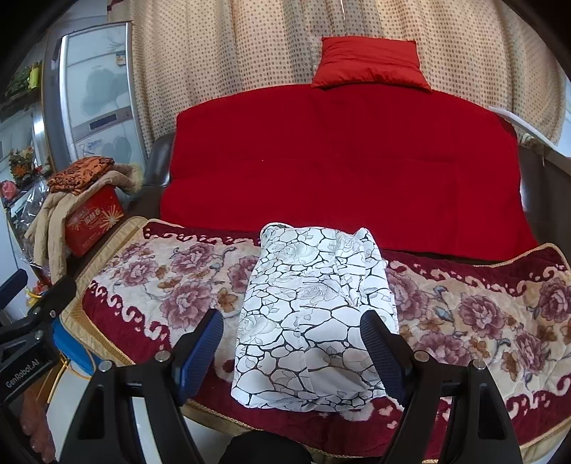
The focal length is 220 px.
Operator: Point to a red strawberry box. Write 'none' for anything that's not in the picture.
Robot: none
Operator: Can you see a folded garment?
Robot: yes
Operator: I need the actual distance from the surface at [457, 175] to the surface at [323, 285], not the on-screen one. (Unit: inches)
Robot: 21.0 inches
